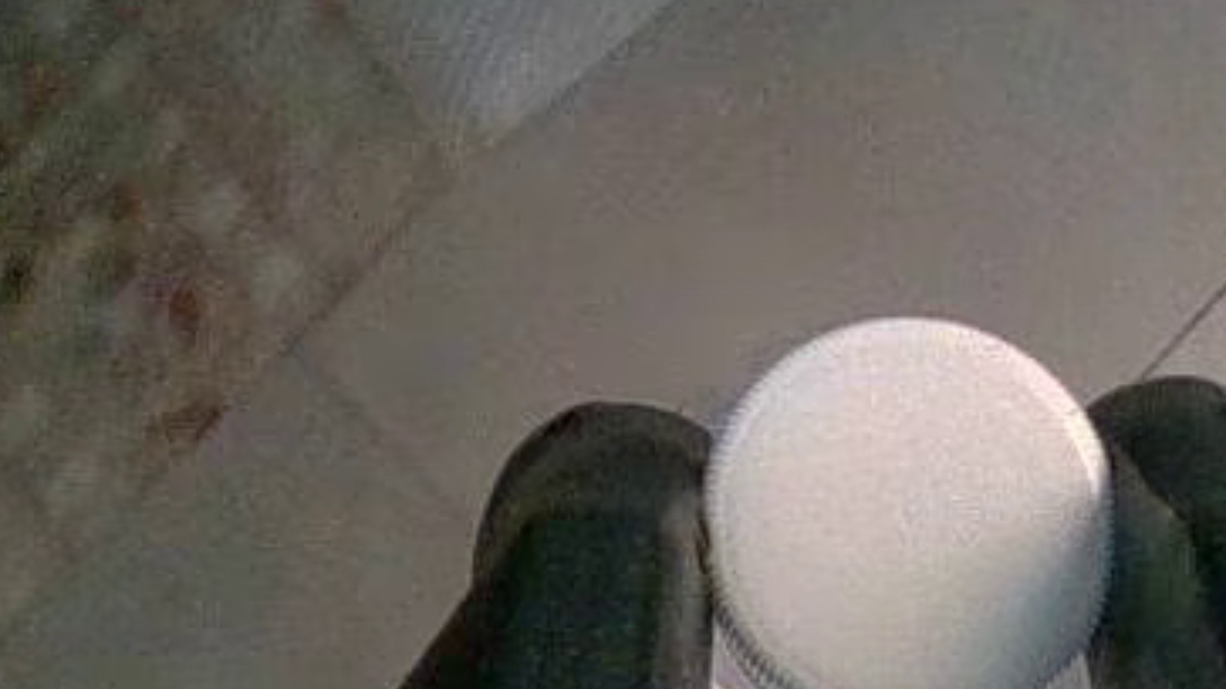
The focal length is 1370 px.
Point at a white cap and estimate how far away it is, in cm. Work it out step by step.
Location: (906, 477)
Edge pixels: (710, 525), (1109, 525)
Span in the image = 1109 - 710 = 399 px
Actual span ≈ 2.6 cm
Depth = focal length × actual span / span in the image = 1370 × 2.6 / 399 = 8.9 cm
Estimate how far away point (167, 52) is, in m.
0.75
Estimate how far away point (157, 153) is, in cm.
75.1
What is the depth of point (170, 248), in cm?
75.0
